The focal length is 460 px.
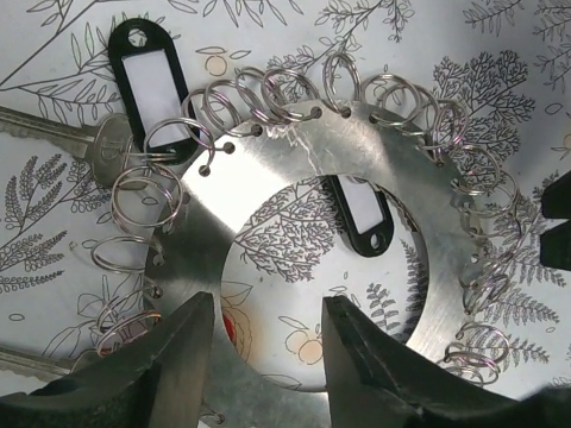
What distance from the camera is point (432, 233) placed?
19.2 centimetres

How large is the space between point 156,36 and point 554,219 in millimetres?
174

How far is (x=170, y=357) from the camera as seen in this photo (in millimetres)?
91

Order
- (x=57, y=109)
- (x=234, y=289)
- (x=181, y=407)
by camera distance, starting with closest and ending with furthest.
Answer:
(x=181, y=407) < (x=57, y=109) < (x=234, y=289)

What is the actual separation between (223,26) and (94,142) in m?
0.060

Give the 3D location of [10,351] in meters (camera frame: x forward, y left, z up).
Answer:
(0.151, 0.094, -0.047)

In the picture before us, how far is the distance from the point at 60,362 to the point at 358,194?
4.91 inches

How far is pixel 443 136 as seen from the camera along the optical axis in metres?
0.194

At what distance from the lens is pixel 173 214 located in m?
0.161

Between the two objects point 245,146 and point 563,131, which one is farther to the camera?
point 563,131

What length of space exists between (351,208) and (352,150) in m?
0.022

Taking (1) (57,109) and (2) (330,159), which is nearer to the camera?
(1) (57,109)

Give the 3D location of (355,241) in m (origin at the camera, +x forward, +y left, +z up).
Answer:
(0.180, -0.027, -0.011)

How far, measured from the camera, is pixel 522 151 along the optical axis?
0.206 metres

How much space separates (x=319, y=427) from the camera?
0.185 metres

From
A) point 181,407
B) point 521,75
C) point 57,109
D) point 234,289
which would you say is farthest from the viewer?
point 521,75

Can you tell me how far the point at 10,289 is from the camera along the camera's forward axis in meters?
0.150

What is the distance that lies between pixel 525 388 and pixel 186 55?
21.1cm

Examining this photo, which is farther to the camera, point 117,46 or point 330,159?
point 330,159

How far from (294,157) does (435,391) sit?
114 mm

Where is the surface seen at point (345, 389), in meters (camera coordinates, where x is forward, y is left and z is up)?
(0.108, -0.014, -0.042)

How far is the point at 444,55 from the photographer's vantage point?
19.1cm

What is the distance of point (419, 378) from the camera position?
79 millimetres
